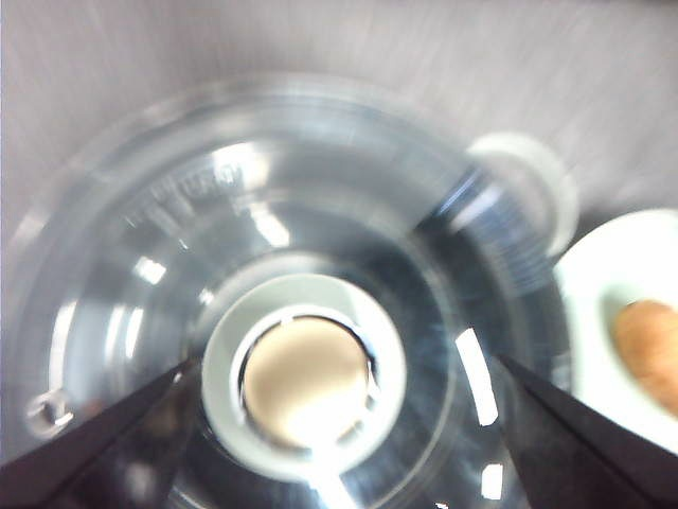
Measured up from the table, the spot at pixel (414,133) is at fourteen centimetres.
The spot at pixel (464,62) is zero centimetres above the table.
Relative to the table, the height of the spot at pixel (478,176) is fourteen centimetres.
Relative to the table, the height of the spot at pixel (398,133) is fourteen centimetres.
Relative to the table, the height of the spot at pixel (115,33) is zero centimetres.
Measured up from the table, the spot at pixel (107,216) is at thirteen centimetres.
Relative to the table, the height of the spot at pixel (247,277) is four centimetres.
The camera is thirty-five centimetres above the table.
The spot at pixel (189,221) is eight centimetres above the table.
